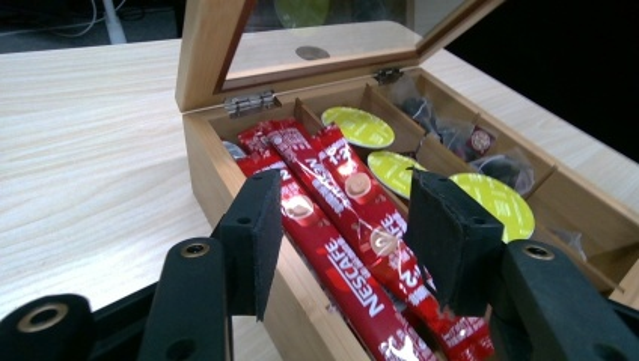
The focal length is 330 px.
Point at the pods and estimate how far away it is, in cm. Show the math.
Position in the image: (359, 127)
Edges: (324, 109), (391, 143)
Span in the image = sqrt((391 - 324)^2 + (143 - 109)^2) = 75 px
Physical span: about 5.4 cm
Distance from the camera = focal length * physical span / span in the image = 330 * 5.4 / 75 = 23.8 cm
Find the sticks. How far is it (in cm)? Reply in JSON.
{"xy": [354, 277], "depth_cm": 15.2}
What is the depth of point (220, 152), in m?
0.188
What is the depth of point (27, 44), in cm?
148.2
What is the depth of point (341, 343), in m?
0.126
